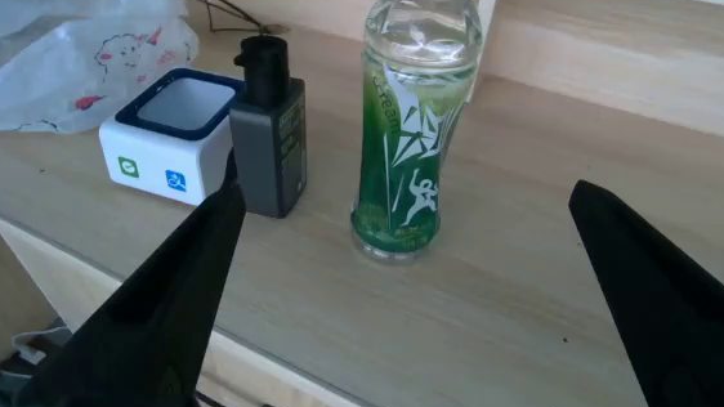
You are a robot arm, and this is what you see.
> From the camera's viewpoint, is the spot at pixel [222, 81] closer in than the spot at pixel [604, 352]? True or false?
False
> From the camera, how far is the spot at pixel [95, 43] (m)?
0.439 m
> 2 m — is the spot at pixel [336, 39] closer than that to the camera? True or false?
True
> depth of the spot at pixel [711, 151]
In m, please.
0.484 m
